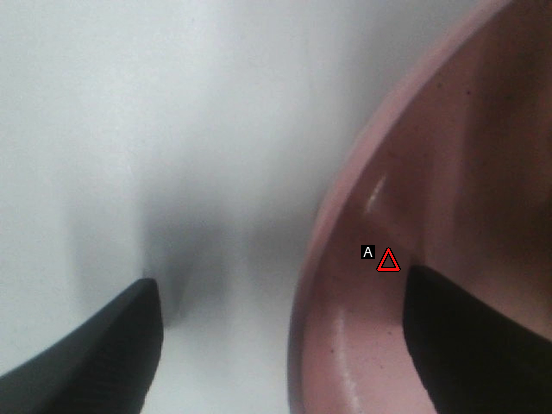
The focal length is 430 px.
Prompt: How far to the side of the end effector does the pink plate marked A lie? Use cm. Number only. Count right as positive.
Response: 2.6

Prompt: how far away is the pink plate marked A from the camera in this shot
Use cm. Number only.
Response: 11.8

